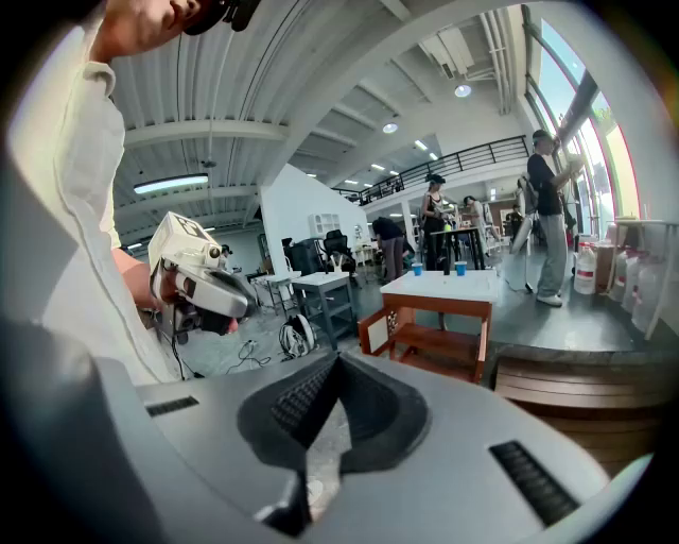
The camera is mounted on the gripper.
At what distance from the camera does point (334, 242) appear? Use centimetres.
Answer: 328.8 centimetres.
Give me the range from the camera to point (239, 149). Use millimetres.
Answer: 1871 millimetres.
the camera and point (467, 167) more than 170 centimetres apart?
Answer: Yep.
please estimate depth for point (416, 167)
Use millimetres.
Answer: 5465 millimetres.
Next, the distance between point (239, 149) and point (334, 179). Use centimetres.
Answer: 483.3 centimetres.
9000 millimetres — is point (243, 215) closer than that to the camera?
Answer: Yep.
